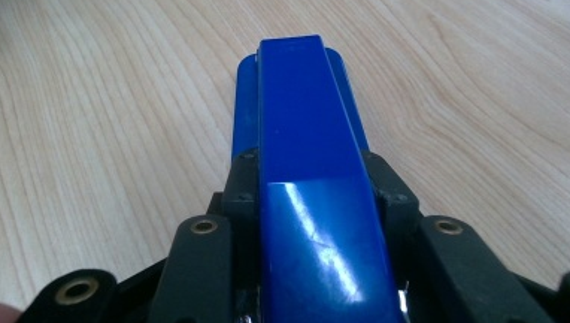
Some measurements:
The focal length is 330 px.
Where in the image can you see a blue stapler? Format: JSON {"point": [311, 177]}
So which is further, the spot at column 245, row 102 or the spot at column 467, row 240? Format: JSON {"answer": "spot at column 245, row 102"}
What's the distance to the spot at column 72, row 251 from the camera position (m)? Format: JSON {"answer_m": 0.123}
